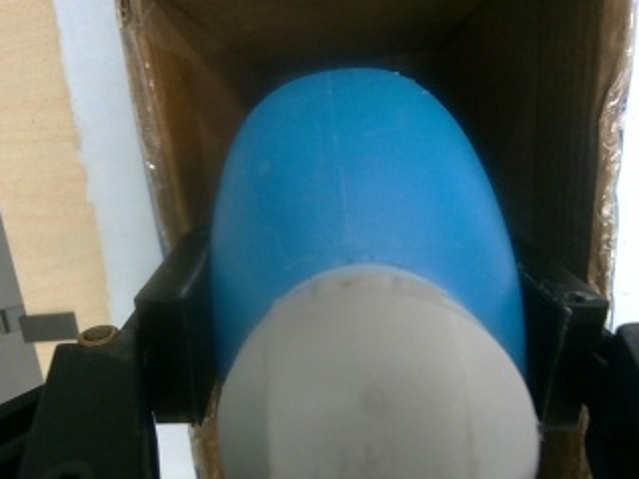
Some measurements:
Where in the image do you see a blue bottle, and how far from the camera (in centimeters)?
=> (x=362, y=200), 7 cm
